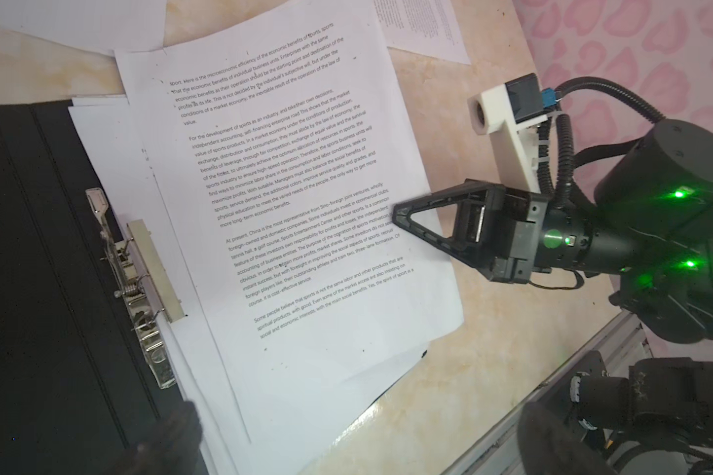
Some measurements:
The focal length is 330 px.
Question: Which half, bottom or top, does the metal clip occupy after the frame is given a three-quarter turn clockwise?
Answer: bottom

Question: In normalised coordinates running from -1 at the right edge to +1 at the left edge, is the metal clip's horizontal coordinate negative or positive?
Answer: positive

